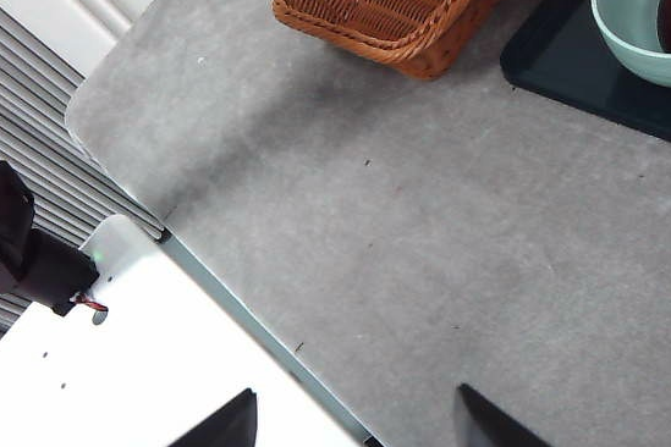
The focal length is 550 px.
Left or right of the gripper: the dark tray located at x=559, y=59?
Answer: The dark tray located at x=559, y=59? right.
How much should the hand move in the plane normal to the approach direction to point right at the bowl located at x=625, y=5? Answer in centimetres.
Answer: It's 17.5cm to the right and 10.4cm up.
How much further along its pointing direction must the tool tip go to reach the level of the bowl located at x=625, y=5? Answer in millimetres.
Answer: Roughly 289mm ahead of the tips.
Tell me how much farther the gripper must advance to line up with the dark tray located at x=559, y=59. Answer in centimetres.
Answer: 32.0cm from the fingertips.
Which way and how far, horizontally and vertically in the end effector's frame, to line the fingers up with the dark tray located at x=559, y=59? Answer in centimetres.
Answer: Move 14.7cm to the right and 7.1cm up.
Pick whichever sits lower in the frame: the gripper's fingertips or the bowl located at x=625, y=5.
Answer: The gripper's fingertips are lower in the frame.
